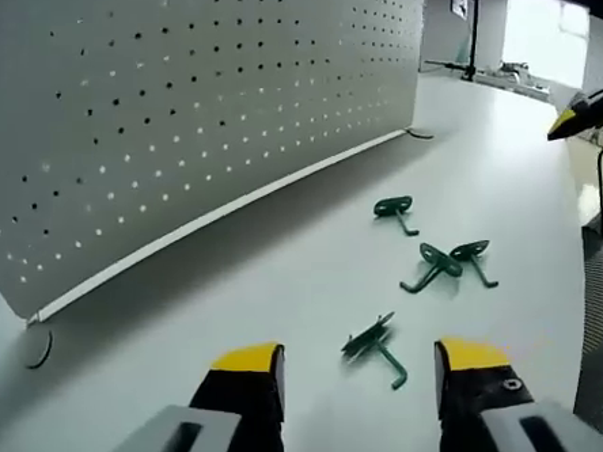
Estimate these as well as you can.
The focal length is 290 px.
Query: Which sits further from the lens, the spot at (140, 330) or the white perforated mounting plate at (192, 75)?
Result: white perforated mounting plate at (192, 75)
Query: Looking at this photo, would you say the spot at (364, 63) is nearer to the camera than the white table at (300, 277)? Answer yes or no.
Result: no
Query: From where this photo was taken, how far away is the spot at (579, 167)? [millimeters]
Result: 2147
